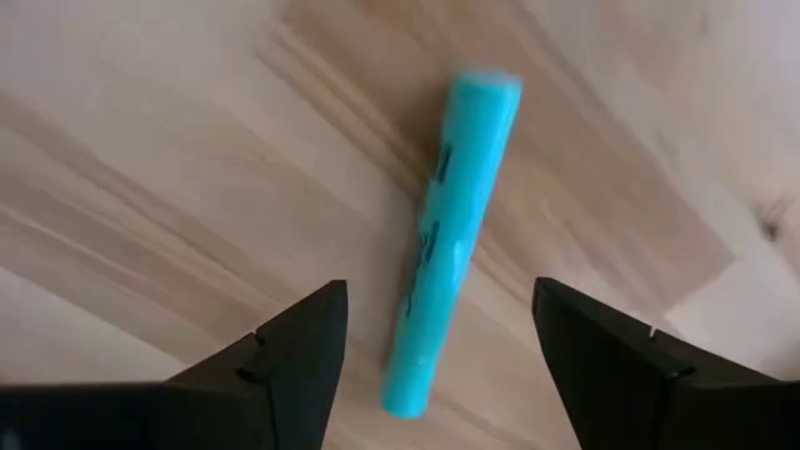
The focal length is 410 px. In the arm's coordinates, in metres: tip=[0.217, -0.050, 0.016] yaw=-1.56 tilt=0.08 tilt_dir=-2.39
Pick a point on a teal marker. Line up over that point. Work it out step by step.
Teal marker: at (484, 91)
Going straight down, the gripper lands at: (436, 257)
Error right in the image ≈ 0.011 m
Error up in the image ≈ 0.050 m
Image right, in the arm's axes = (cos(yaw), sin(yaw)) = (cos(-1.56), sin(-1.56)) = (0.011, -1.000)
Image up, in the arm's axes = (-sin(yaw), cos(yaw)) = (1.000, 0.011)
Move = error right * image right + error up * image up = 0.011 * (0.011, -1.000) + 0.050 * (1.000, 0.011) = (0.050, -0.010) m
Target = tip + move = (0.217, -0.050) + (0.050, -0.010) = (0.267, -0.060) m
Distance to move = sqrt(0.050^2 + (-0.010)^2) = 0.051 m
Lined up already (within 0.02 m)? 0.051 >= 0.02, so no
